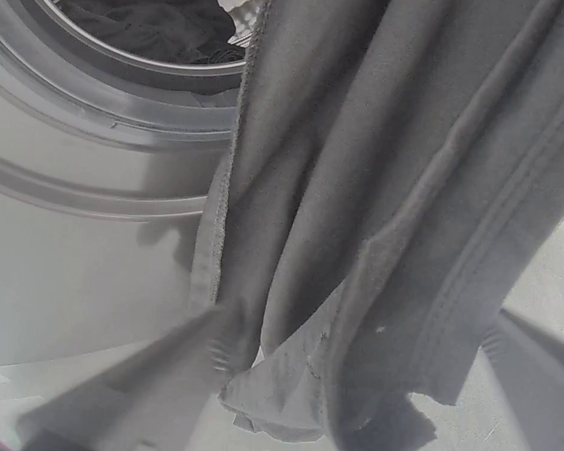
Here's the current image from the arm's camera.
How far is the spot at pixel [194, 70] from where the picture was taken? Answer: 22.8 centimetres.
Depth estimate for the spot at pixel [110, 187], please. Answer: Estimated at 19.9 centimetres.
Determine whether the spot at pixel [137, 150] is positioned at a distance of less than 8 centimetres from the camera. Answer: no
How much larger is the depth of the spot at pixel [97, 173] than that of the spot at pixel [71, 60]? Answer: 4.6 centimetres.
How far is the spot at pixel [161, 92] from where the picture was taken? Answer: 19.8 centimetres.
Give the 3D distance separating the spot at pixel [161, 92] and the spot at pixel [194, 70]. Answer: I'd say 4.6 centimetres.
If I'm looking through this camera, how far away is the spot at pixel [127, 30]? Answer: Estimated at 25.9 centimetres.
